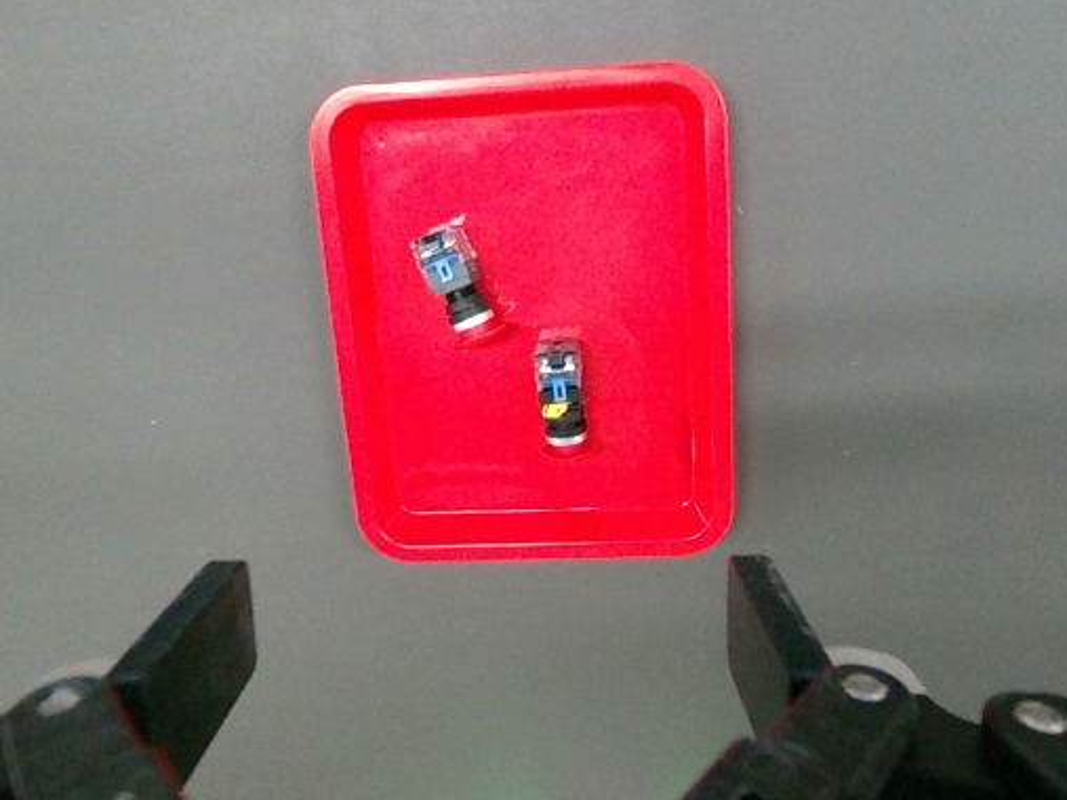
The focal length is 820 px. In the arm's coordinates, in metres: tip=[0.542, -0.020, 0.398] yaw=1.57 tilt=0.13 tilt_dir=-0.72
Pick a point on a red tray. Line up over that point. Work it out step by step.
Red tray: pixel (588, 177)
Where the gripper would land: (579, 287)
Gap right in the image ≈ 0.006 m
Gap up in the image ≈ 0.074 m
Image right, in the arm's axes = (cos(yaw), sin(yaw)) = (cos(1.57), sin(1.57)) = (0.001, 1.000)
Image up, in the arm's axes = (-sin(yaw), cos(yaw)) = (-1.000, 0.001)
Move = gap right × image right + gap up × image up = 0.006 × (0.001, 1.000) + 0.074 × (-1.000, 0.001) = (-0.074, 0.006) m
Goal = tip + move = (0.542, -0.020) + (-0.074, 0.006) = (0.468, -0.014) m
Length of the move = √((-0.074)² + 0.006²) = 0.074 m
Lined up to begin with (within 0.02 m)? 0.074 ≥ 0.02, so no
